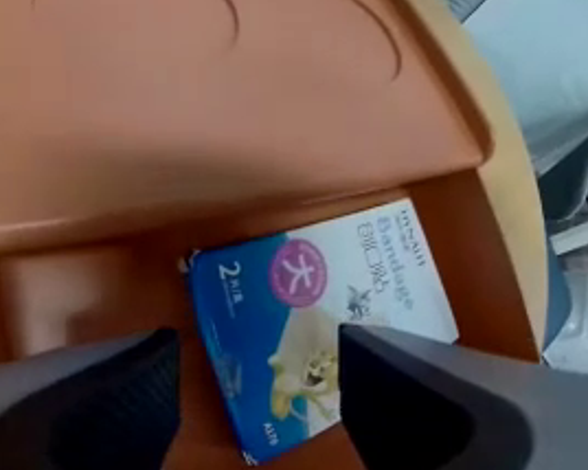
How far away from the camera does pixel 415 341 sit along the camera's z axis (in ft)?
0.284

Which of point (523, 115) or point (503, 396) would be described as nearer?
point (503, 396)

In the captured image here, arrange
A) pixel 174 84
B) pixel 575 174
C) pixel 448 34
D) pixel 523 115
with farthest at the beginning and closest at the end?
pixel 523 115, pixel 575 174, pixel 448 34, pixel 174 84

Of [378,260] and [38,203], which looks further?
[378,260]

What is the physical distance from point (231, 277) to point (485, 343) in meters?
0.156

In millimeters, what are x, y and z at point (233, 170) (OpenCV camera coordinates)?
(-20, -21, 106)

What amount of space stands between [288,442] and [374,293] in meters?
0.078

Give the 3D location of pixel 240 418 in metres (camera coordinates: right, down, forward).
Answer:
(-0.020, 0.072, 0.125)

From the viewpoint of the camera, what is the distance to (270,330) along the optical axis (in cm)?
13.8

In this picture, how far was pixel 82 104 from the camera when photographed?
8.7 cm

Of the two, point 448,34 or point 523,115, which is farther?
point 523,115

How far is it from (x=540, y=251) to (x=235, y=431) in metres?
0.339

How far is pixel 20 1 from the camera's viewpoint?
81 millimetres

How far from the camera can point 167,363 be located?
0.096 m

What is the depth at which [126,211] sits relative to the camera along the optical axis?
0.088m

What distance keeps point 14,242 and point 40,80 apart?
54mm

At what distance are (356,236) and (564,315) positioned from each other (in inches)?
44.73

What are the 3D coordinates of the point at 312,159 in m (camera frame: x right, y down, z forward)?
(0.007, -0.028, 0.122)

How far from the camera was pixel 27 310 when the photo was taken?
11.0cm

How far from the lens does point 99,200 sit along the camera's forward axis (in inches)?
3.32

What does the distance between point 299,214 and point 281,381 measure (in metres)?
0.077

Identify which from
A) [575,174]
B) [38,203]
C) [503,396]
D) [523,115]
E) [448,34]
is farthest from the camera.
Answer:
[523,115]

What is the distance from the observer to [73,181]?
0.269 ft
